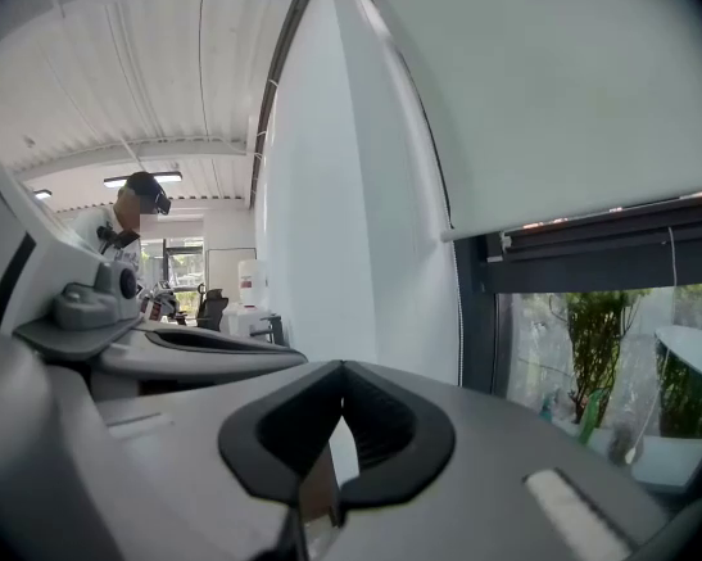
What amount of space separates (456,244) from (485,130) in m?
0.22

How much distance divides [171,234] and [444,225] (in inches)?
191.95

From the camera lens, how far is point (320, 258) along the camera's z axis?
43.8 cm

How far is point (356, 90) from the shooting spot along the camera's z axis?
27.3cm

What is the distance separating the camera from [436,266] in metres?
0.35

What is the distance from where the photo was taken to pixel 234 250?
3267 mm

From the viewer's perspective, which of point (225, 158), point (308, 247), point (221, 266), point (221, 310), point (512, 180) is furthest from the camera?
point (221, 266)

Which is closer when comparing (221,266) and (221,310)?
(221,310)

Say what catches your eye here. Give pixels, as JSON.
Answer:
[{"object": "chain", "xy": [458, 304]}]

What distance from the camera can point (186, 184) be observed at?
8.255ft

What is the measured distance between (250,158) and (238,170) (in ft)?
2.47

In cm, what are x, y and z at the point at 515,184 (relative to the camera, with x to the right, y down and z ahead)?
(24.8, -14.0, 22.1)

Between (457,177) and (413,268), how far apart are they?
192 mm

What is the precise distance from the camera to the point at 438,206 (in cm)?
36.4

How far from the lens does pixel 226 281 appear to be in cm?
317.1

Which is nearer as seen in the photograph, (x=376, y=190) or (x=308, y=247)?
(x=376, y=190)

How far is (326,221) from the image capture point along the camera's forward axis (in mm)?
394

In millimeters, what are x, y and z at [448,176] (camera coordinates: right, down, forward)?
(189, -197, 322)
